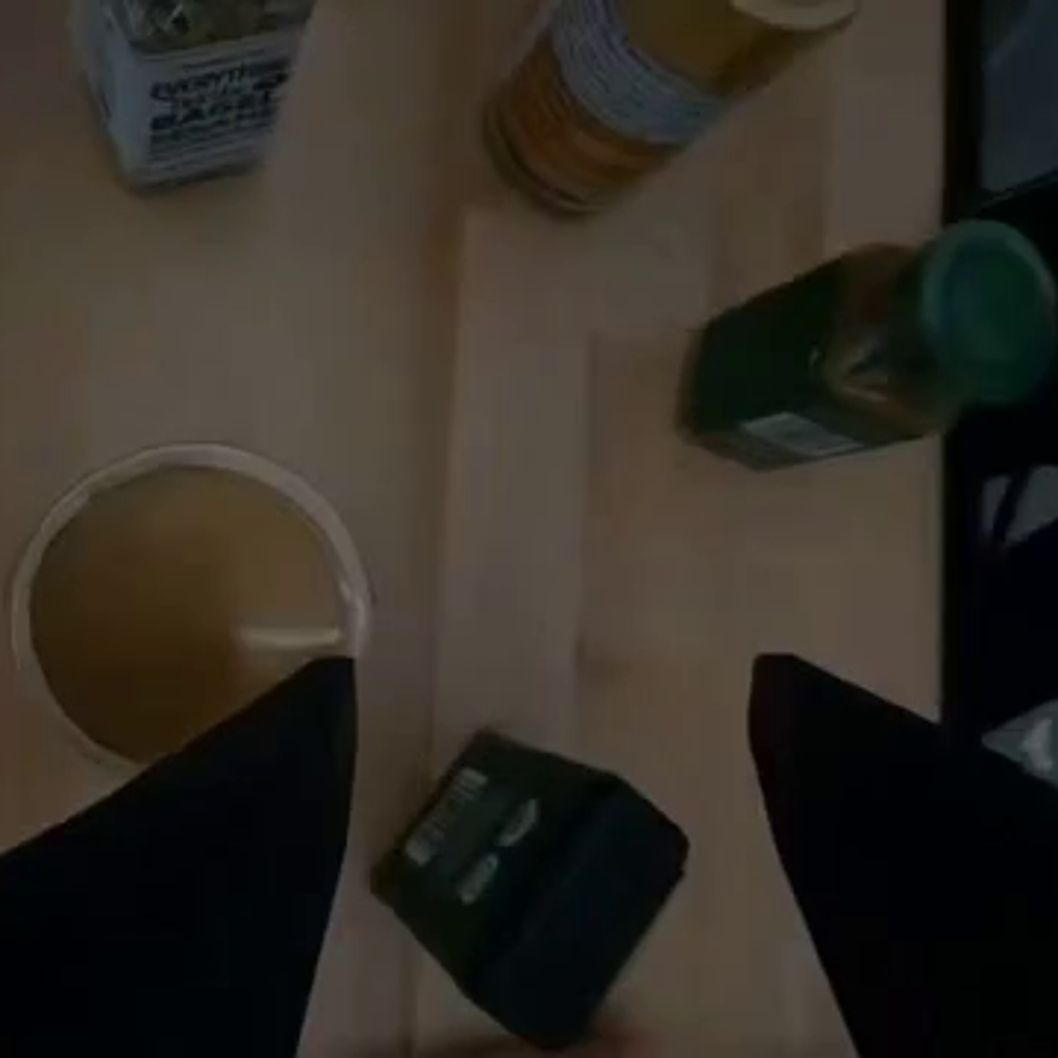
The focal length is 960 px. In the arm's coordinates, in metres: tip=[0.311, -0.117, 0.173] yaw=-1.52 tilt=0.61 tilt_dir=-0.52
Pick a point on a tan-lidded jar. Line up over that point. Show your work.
Tan-lidded jar: pixel (186, 601)
Going straight down, the gripper lands at: (292, 692)
Error right in the image ~ -0.037 m
Error up in the image ~ 0.017 m
Image right, in the arm's axes = (cos(yaw), sin(yaw)) = (cos(-1.52), sin(-1.52)) = (0.051, -0.999)
Image up, in the arm's axes = (-sin(yaw), cos(yaw)) = (0.999, 0.051)
Move = error right * image right + error up * image up = -0.037 * (0.051, -0.999) + 0.017 * (0.999, 0.051) = (0.015, 0.038) m
Goal = tip + move = (0.311, -0.117) + (0.015, 0.038) = (0.326, -0.079) m
Length of the move = sqrt(0.015**2 + 0.038**2) = 0.041 m
Already lined up (within 0.02 m)? 0.041 >= 0.02, so no
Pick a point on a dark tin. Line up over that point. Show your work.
Dark tin: pixel (524, 880)
Going straight down, the gripper lands at: (292, 692)
Error right in the image ~ 0.042 m
Error up in the image ~ -0.042 m
Image right, in the arm's axes = (cos(yaw), sin(yaw)) = (cos(-1.52), sin(-1.52)) = (0.051, -0.999)
Image up, in the arm's axes = (-sin(yaw), cos(yaw)) = (0.999, 0.051)
Move = error right * image right + error up * image up = 0.042 * (0.051, -0.999) + (-0.042) * (0.999, 0.051) = (-0.040, -0.044) m
Goal = tip + move = (0.311, -0.117) + (-0.040, -0.044) = (0.271, -0.161) m
Length of the move = sqrt((-0.040)**2 + (-0.044)**2) = 0.059 m
Already lined up (within 0.02 m)? 0.059 >= 0.02, so no
